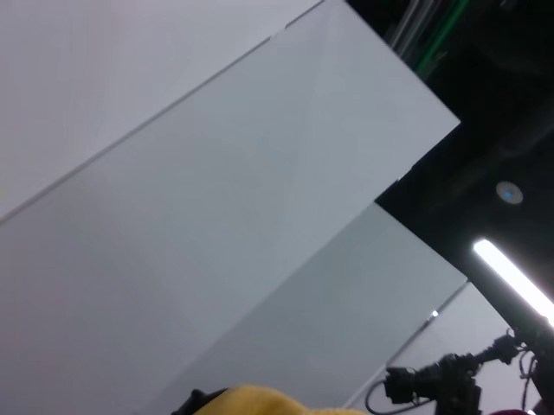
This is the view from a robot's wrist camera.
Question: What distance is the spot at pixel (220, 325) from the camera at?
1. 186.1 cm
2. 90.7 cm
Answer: 2

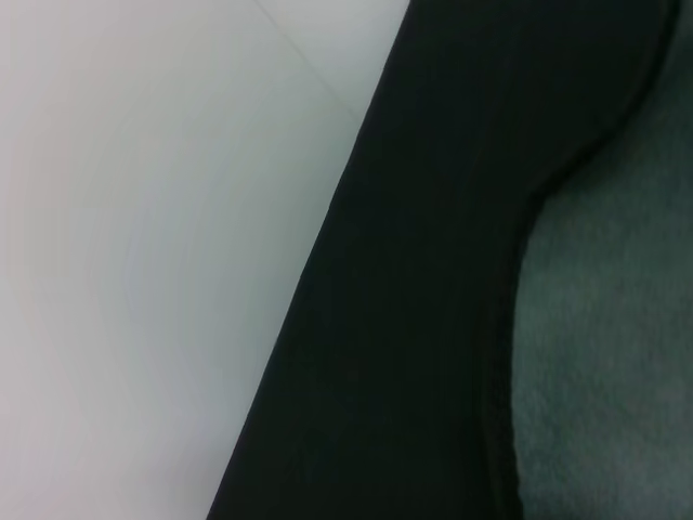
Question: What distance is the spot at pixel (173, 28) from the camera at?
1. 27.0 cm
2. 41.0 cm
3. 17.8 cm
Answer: 2

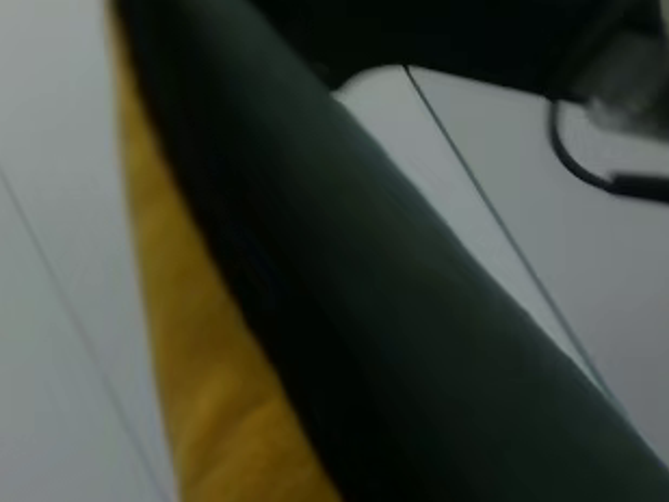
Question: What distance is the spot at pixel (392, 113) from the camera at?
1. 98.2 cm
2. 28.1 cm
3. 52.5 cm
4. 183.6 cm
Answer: 1

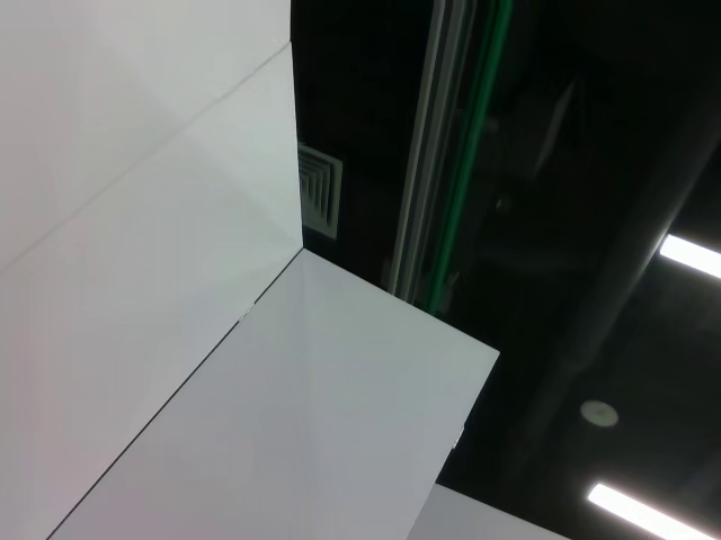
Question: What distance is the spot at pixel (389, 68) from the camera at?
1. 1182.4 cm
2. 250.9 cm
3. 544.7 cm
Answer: 2

